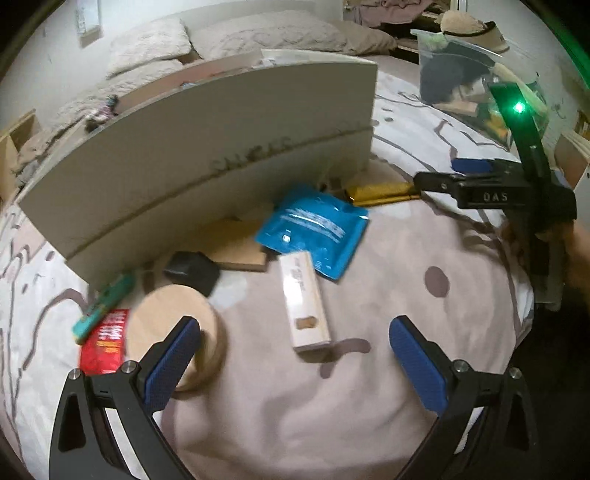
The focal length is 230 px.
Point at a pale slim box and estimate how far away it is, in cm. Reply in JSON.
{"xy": [304, 301], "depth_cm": 11.7}
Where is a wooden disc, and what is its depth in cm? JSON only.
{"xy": [163, 314], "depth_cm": 11.9}
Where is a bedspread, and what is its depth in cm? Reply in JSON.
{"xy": [332, 425], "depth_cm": 9.2}
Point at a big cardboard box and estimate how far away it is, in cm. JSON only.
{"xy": [207, 148], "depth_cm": 13.1}
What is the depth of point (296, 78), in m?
0.120
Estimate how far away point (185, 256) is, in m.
0.141
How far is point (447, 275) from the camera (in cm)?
13.8
